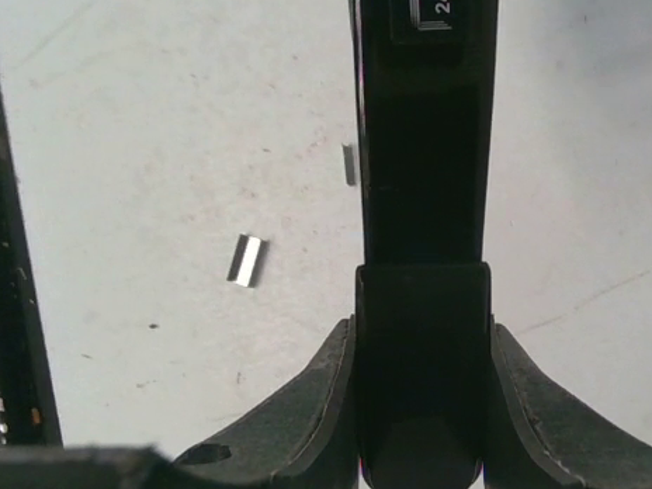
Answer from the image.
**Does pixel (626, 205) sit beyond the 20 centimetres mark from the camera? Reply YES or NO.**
YES

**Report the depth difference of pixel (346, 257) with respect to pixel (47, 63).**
About -8.5 centimetres

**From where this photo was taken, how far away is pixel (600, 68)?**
About 28.1 centimetres

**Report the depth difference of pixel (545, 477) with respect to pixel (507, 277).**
About -22.8 centimetres

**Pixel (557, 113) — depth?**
About 28.6 centimetres

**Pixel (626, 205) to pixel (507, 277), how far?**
About 6.6 centimetres

